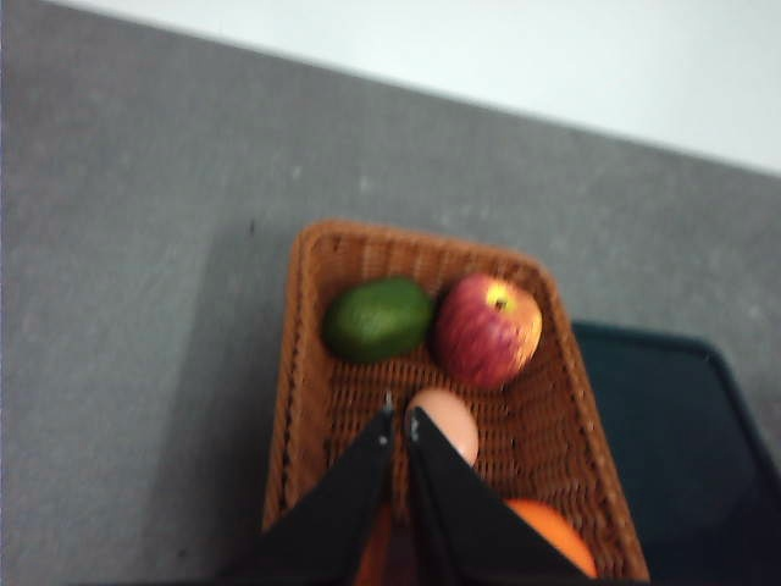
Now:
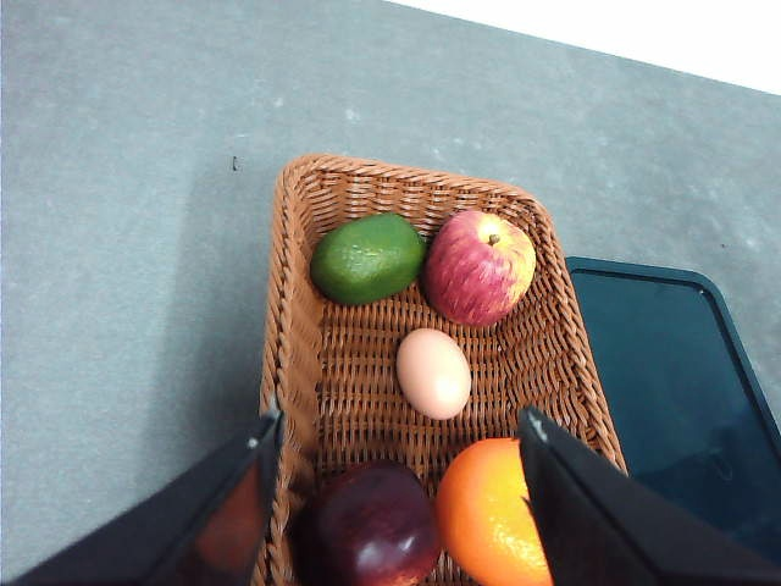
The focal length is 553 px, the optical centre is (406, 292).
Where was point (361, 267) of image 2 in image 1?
[372, 328]
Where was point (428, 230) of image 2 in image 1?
[438, 293]
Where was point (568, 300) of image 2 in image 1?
[574, 365]
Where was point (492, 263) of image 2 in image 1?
[499, 326]
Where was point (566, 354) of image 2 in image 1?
[574, 418]
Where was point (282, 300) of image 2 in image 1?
[295, 358]
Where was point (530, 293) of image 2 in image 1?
[536, 356]
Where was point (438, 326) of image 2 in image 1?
[446, 386]
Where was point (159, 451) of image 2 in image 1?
[165, 506]
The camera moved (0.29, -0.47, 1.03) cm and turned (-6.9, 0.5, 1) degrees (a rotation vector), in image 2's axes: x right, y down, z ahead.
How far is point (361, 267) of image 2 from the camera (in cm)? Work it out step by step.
Match in image 1: (372, 328)
Lens distortion: small
Without the rotation = (372, 328) rotated by (6.9, -0.5, -1) degrees = (367, 262)
Disparity in x = 367 - 361 = 6 px, too small to triangulate
Depth ≈ 34.0 cm
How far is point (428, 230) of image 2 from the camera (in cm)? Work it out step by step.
Match in image 1: (438, 293)
Lens distortion: small
Without the rotation = (438, 293) rotated by (6.9, -0.5, -1) degrees = (433, 226)
Disparity in x = 433 - 428 = 5 px, too small to triangulate
Depth ≈ 41.6 cm
